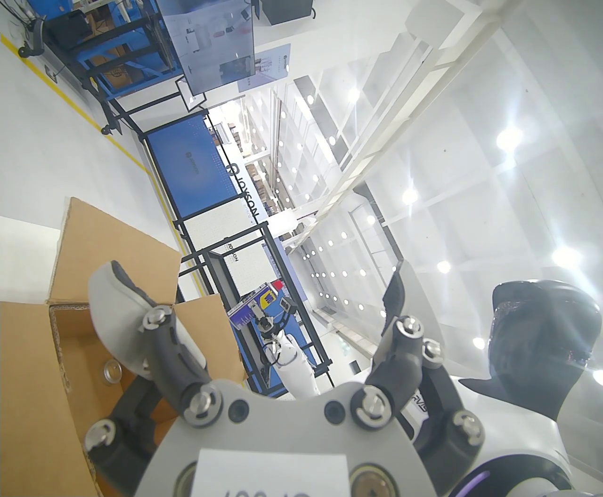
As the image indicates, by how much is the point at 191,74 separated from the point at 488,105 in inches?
182.03

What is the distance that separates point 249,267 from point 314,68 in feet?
11.346

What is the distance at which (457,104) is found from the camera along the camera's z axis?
12.957 ft

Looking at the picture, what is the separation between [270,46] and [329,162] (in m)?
2.948

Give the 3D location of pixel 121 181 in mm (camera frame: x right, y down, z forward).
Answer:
(-1675, -719, 2200)

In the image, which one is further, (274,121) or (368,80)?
(274,121)

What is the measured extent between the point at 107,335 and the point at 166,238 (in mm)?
3056

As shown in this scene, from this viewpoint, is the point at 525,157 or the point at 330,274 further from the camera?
the point at 330,274

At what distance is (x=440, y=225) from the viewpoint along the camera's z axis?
14.453 feet

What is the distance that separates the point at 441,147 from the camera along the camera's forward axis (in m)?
4.160

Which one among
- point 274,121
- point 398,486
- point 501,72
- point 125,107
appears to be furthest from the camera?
point 274,121

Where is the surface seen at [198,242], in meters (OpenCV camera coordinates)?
(-1.322, -0.156, 3.296)

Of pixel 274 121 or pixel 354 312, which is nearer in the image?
pixel 274 121

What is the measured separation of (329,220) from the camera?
21.367 ft

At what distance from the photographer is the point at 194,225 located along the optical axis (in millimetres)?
3317

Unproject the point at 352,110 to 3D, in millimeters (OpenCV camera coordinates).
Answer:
(1339, -2987, 4629)

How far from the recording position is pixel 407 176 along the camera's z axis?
4.728 metres

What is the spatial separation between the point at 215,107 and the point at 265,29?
1442 mm

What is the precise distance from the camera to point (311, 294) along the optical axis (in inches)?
254.21

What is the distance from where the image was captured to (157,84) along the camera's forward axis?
2.592 meters

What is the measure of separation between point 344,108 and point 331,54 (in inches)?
51.13

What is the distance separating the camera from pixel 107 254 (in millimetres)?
294

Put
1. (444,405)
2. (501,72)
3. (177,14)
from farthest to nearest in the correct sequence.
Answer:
(501,72), (177,14), (444,405)
